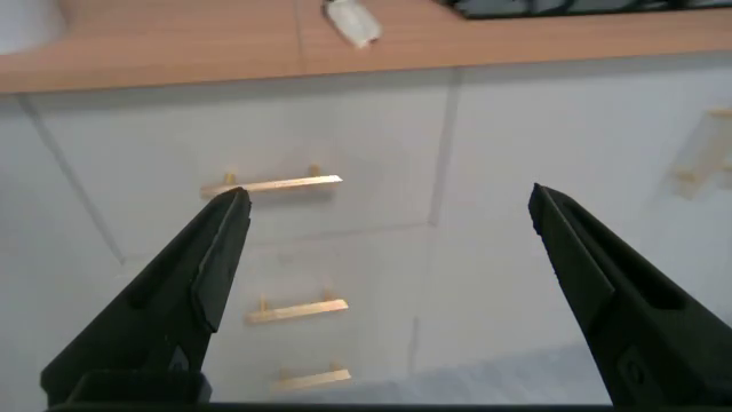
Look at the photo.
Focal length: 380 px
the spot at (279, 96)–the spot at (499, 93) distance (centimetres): 25
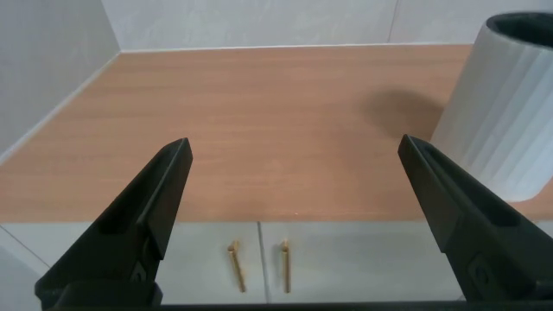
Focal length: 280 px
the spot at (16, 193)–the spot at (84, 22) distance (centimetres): 46
